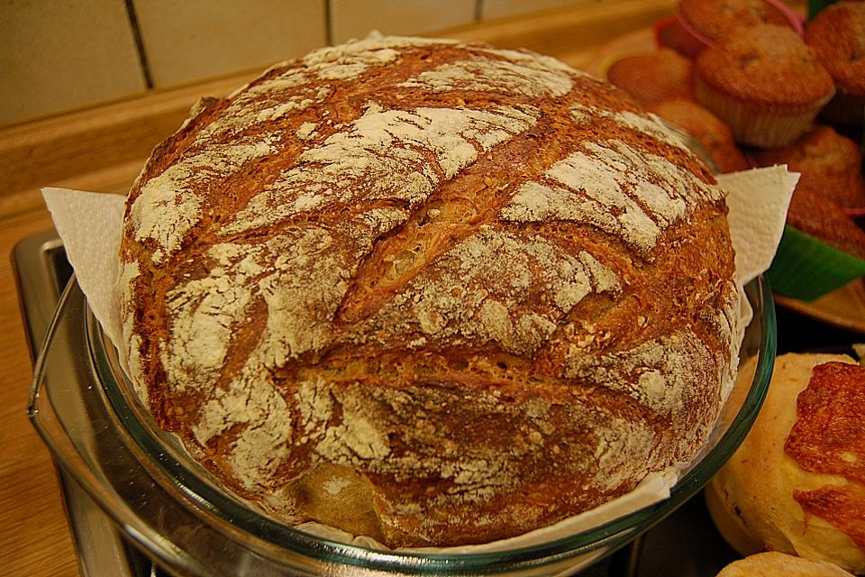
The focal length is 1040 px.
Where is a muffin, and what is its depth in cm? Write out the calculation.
Position in the image: (762, 86)
Endpoints: (696, 62), (824, 104)
Apparent size = sqrt((824 - 696)^2 + (104 - 62)^2) = 135 px
Real size ≈ 7.4 cm
Depth = focal length * real size / apparent size = 1040 * 7.4 / 135 = 57.0 cm
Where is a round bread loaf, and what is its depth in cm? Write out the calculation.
Position in the image: (427, 290)
Endpoints: (125, 272), (738, 308)
Apparent size = sqrt((738 - 125)^2 + (308 - 272)^2) = 614 px
Real size ≈ 22.2 cm
Depth = focal length * real size / apparent size = 1040 * 22.2 / 614 = 37.6 cm
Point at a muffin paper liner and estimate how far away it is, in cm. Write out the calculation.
Position in the image: (759, 116)
Endpoints: (697, 100), (807, 129)
Apparent size = sqrt((807 - 697)^2 + (129 - 100)^2) = 114 px
Real size ≈ 6.3 cm
Depth = focal length * real size / apparent size = 1040 * 6.3 / 114 = 57.5 cm
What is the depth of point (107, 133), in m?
0.56
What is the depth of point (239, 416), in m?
0.36
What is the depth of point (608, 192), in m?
0.39
